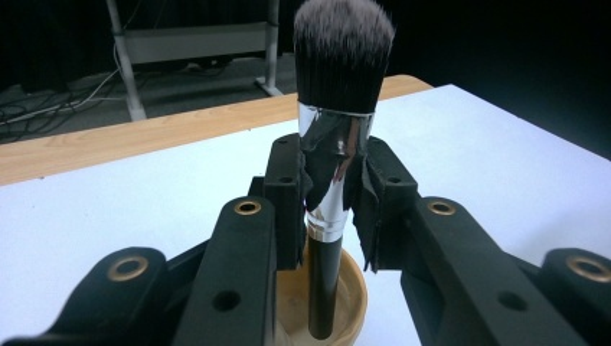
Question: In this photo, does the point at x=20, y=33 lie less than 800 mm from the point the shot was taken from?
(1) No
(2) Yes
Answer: (1) No

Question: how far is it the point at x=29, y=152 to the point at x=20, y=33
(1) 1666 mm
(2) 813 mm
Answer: (1) 1666 mm

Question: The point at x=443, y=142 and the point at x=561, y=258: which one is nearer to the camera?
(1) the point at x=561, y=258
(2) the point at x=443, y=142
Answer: (1) the point at x=561, y=258

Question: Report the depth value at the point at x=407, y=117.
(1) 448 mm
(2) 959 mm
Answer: (1) 448 mm

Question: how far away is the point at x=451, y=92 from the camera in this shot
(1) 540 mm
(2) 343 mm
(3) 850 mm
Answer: (1) 540 mm

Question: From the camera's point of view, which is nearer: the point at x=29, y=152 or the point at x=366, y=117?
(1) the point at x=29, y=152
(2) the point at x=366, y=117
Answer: (2) the point at x=366, y=117

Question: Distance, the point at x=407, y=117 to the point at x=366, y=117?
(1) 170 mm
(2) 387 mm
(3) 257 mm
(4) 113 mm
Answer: (2) 387 mm

